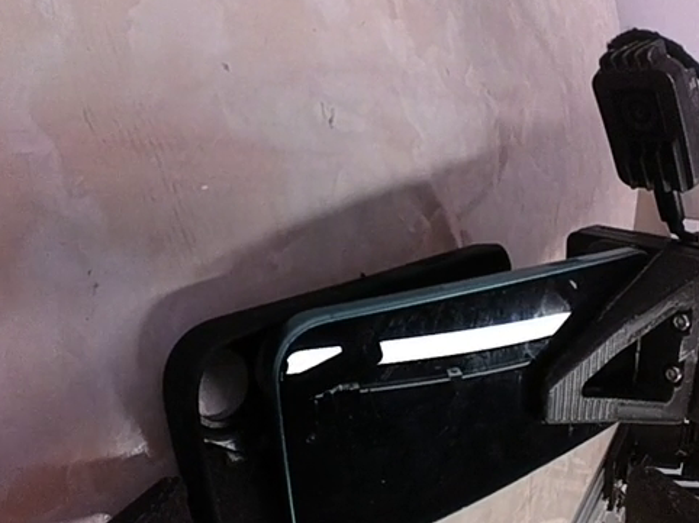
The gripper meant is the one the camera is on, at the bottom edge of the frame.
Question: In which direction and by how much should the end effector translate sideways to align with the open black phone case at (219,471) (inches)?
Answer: It comes to 1.6 inches to the left.

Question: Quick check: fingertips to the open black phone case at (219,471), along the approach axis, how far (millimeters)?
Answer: It's 5 millimeters.

